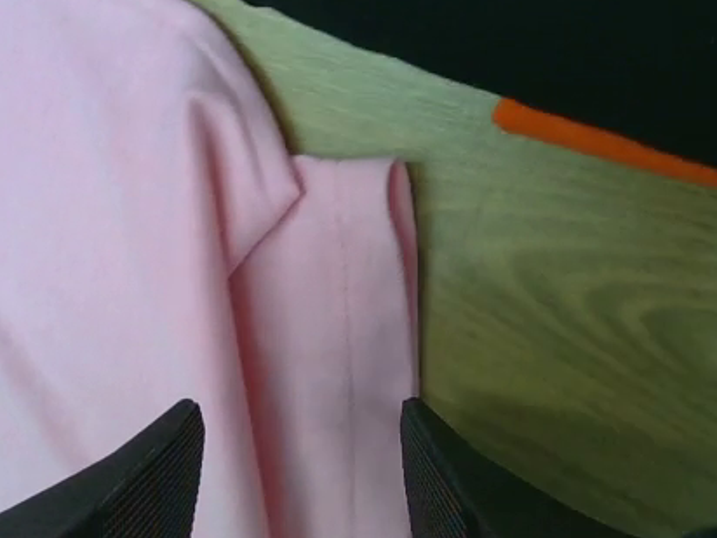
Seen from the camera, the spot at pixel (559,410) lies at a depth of 15.2 centimetres.
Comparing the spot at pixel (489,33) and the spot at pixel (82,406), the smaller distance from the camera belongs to the spot at pixel (489,33).
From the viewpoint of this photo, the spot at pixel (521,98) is 11.3 centimetres away.
